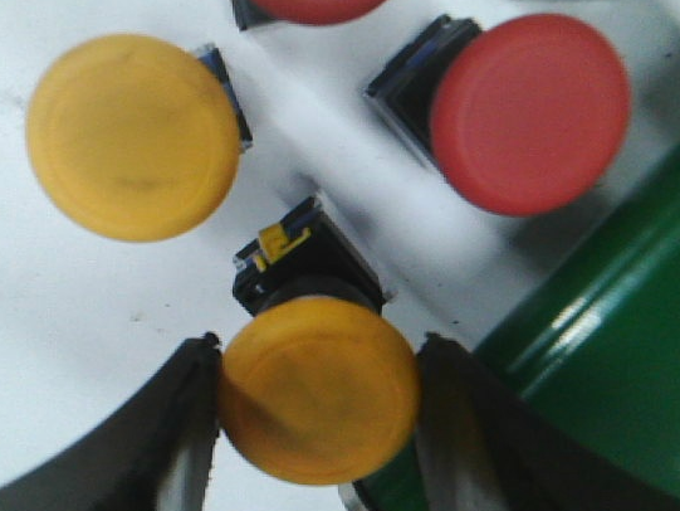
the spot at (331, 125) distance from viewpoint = 7 in
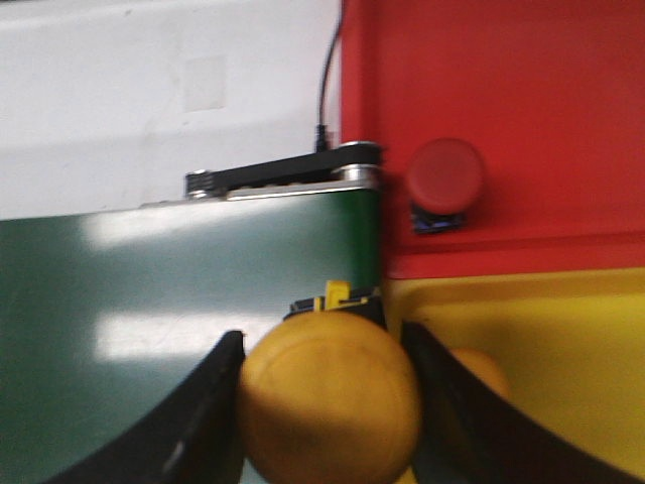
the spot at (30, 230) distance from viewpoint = 11 in
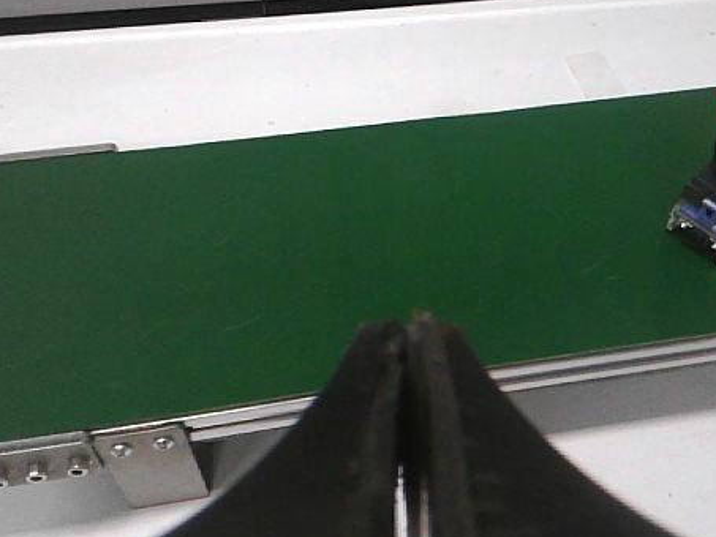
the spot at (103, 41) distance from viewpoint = 22 in
